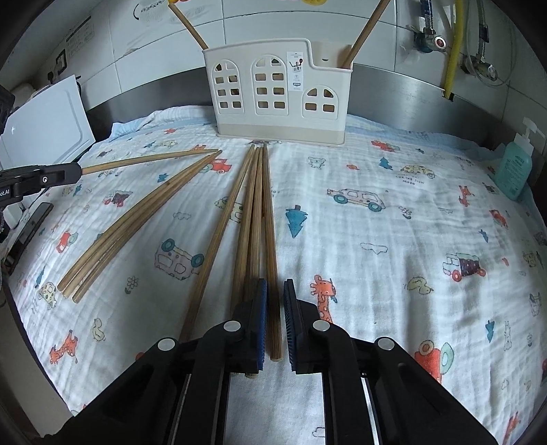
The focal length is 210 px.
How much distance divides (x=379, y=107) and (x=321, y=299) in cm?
38.0

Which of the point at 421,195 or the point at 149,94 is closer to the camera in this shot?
the point at 421,195

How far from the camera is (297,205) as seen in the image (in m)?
0.180

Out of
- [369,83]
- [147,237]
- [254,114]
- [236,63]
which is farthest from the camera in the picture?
[369,83]

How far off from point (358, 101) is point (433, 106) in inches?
6.47

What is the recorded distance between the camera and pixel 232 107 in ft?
0.862

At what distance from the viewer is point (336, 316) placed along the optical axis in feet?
0.370

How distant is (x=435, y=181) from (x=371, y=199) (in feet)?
0.374

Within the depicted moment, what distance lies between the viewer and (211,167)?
238mm

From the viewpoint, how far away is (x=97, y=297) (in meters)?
0.120

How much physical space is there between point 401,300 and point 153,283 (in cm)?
17.3

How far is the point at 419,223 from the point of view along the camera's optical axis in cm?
16.0

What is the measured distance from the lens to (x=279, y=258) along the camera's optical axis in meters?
0.144

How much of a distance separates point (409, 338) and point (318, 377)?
0.199ft

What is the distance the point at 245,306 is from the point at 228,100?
271 mm

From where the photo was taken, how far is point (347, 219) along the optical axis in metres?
0.167

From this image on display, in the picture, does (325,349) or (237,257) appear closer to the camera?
(325,349)

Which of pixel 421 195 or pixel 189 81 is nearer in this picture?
pixel 421 195

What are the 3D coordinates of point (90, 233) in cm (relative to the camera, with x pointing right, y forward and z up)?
(-20.7, 17.3, -0.9)

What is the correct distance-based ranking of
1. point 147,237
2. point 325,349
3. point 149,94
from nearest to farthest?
point 325,349
point 147,237
point 149,94

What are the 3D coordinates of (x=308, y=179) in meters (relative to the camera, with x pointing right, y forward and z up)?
(0.035, 0.207, 0.043)

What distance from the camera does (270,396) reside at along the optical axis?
0.082 meters

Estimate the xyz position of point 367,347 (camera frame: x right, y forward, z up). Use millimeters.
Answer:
(35, 63, -46)
